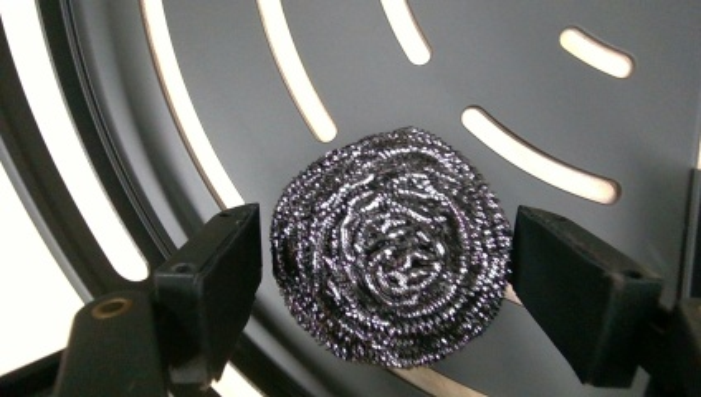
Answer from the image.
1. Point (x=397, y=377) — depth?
The camera is 12.3 centimetres from point (x=397, y=377).
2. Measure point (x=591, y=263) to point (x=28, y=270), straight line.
They're about 17.5 centimetres apart.
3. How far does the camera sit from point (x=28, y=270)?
Around 13.0 centimetres.
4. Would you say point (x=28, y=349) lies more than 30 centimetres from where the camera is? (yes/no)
no
